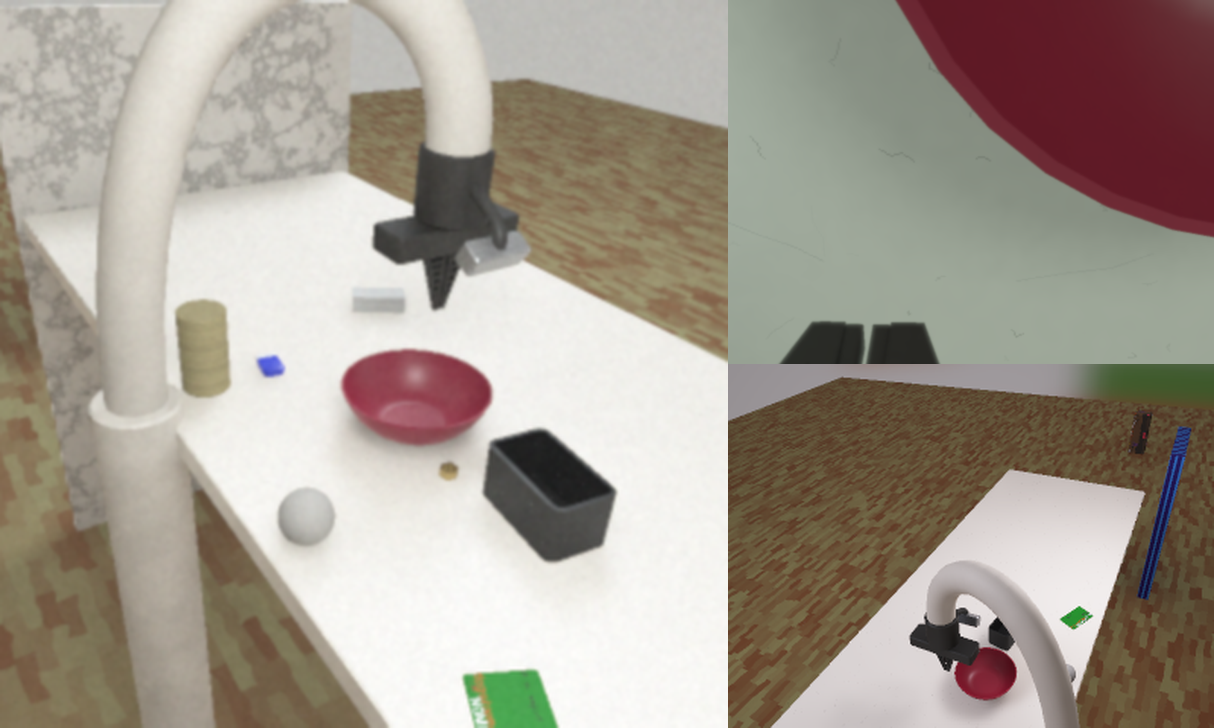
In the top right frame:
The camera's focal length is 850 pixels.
Tell me the distance between the camera and the spot at pixel <1170, 38>. (Unit: centimeters)
16.5 centimeters
Tell me the distance between the camera and the spot at pixel <945, 290>. (Unit: centimeters)
21.7 centimeters
Tell me the distance between the camera and the spot at pixel <1131, 318>. (Unit: centimeters)
22.2 centimeters
Tell me the distance between the camera and the spot at pixel <949, 353>. (Unit: centimeters)
22.9 centimeters
Tell me the distance between the camera and the spot at pixel <1030, 249>. (Unit: centimeters)
21.0 centimeters
